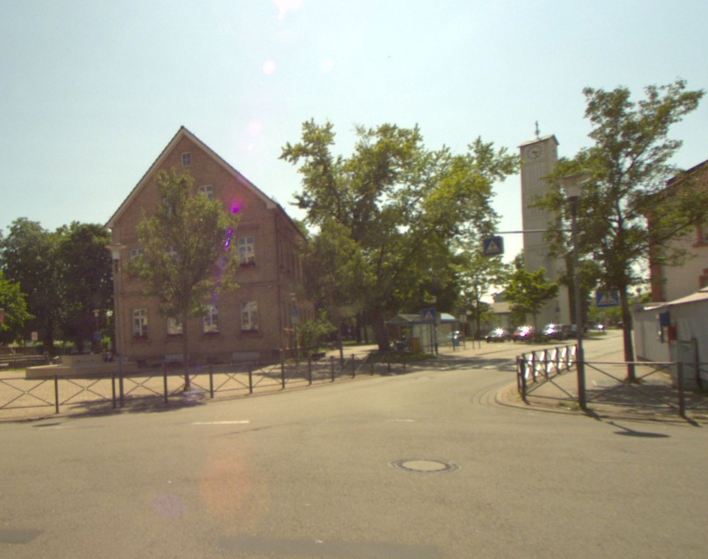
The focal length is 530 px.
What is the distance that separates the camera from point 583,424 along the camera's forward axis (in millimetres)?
11122

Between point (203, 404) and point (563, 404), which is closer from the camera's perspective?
point (563, 404)

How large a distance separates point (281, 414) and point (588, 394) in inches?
295

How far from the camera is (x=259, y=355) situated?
32.6 metres

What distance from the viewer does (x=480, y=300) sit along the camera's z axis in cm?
8493

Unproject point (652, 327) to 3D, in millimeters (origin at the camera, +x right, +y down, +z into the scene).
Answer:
(9319, 1774, 21042)

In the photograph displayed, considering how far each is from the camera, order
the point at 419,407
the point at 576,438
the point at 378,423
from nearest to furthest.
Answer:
the point at 576,438
the point at 378,423
the point at 419,407

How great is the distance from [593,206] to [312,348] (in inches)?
947

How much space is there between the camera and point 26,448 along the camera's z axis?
313 inches

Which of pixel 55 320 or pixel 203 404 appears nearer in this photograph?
pixel 203 404

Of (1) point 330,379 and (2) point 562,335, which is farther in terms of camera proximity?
(2) point 562,335

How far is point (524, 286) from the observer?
203ft

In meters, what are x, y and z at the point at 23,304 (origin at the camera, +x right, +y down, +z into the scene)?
(-26.67, 1.71, 37.96)

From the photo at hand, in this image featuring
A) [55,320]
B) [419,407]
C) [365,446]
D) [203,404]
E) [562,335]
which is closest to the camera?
[365,446]

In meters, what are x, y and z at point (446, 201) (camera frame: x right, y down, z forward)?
(4.74, -4.42, 34.59)

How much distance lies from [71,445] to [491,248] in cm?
2253

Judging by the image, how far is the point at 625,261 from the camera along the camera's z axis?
1632 cm

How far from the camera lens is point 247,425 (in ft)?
33.4

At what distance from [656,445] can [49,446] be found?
9428mm

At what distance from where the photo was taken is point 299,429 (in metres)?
9.59

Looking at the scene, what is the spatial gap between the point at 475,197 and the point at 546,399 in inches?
820

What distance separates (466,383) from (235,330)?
701 inches

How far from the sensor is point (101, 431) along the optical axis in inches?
387
